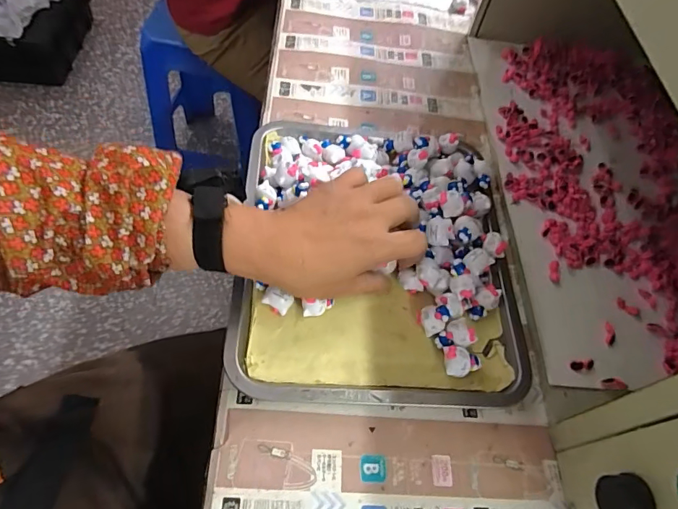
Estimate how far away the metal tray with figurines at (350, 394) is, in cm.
42.9
